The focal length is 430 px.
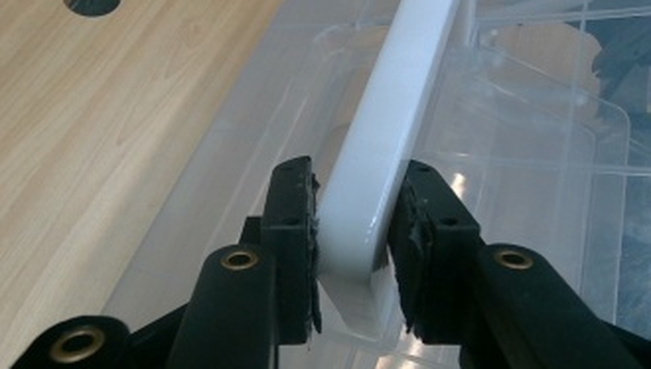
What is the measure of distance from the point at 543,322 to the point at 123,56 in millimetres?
402

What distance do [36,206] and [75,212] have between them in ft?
0.092

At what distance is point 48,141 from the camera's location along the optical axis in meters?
0.333

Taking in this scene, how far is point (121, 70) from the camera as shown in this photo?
371 millimetres

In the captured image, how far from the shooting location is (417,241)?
0.280ft

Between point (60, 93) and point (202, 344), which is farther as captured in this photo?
point (60, 93)

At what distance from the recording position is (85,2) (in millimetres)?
394

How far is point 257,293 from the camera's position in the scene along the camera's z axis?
0.223 feet

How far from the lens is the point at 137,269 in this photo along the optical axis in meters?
0.310

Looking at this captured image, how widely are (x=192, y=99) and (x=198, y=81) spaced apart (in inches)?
0.77

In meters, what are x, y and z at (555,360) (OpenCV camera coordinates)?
(0.029, 0.022, 0.053)

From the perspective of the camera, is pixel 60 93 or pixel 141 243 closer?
pixel 141 243

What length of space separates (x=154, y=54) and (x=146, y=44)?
1.2 centimetres

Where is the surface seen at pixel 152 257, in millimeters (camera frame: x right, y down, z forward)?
(-129, 55, 315)

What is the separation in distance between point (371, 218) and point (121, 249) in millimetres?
277

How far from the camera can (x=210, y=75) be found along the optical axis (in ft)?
1.272

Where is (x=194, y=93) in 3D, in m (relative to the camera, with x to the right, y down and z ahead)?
(-0.116, -0.080, 0.377)

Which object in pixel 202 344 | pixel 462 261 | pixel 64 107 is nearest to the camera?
pixel 202 344

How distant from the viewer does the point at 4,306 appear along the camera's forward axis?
0.284 m

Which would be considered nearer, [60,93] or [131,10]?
[60,93]

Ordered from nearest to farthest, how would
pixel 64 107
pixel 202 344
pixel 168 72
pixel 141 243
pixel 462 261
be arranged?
pixel 202 344, pixel 462 261, pixel 141 243, pixel 64 107, pixel 168 72

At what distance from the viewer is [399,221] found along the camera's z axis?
0.097 meters
